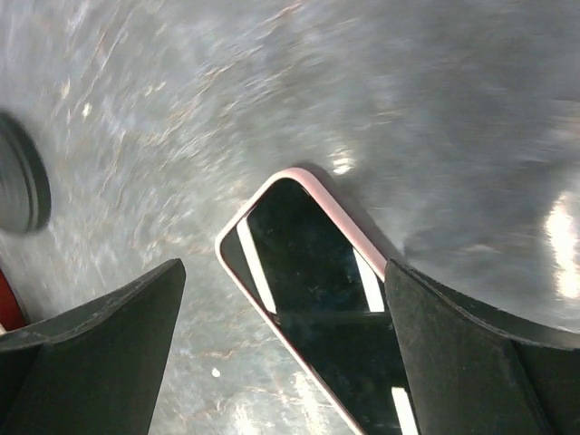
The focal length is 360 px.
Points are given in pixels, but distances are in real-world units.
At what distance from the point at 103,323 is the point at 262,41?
136 millimetres

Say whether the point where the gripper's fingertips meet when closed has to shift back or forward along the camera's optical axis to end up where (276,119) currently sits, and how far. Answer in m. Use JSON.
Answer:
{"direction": "forward", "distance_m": 0.022}

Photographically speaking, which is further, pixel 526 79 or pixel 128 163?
pixel 128 163

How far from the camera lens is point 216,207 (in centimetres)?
20.7

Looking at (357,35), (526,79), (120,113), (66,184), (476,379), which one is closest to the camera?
(476,379)

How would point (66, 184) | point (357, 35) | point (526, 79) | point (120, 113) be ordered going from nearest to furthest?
point (526, 79) → point (357, 35) → point (120, 113) → point (66, 184)

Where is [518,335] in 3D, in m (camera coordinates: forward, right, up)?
(0.071, 0.047, -0.024)

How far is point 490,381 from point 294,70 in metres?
0.14

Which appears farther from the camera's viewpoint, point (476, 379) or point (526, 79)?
point (526, 79)

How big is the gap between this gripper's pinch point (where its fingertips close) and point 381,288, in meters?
0.05

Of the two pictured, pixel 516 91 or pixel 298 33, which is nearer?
pixel 516 91

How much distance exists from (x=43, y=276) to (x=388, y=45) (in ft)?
1.21

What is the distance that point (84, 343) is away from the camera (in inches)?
3.03

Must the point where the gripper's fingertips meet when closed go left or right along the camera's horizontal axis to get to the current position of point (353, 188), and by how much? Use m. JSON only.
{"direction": "right", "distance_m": 0.032}

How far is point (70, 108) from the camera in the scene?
24.7 cm

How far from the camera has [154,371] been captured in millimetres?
116

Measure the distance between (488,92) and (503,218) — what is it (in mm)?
48

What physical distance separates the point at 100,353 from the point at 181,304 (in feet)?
0.56

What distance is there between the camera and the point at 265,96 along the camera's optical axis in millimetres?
171

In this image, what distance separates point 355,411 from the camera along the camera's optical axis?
0.619ft

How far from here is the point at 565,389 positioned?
54mm

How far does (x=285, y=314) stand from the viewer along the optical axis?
0.635 feet

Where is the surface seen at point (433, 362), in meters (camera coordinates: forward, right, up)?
(0.100, 0.041, -0.041)

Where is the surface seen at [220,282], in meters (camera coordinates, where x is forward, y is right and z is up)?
(0.223, -0.043, -0.040)

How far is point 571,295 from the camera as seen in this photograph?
13.2 cm

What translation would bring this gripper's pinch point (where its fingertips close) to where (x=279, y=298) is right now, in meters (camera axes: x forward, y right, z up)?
(0.044, -0.003, -0.023)

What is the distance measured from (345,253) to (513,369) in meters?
0.10
